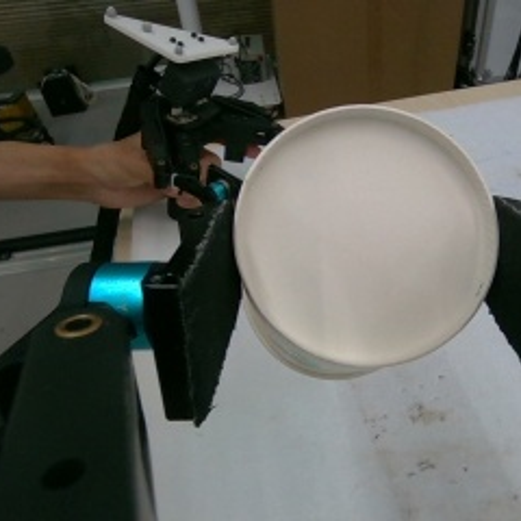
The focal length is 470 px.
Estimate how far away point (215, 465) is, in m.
0.263
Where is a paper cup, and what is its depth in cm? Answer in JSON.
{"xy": [367, 224], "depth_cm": 10.2}
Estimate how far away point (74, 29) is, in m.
2.223
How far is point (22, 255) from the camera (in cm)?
147.7
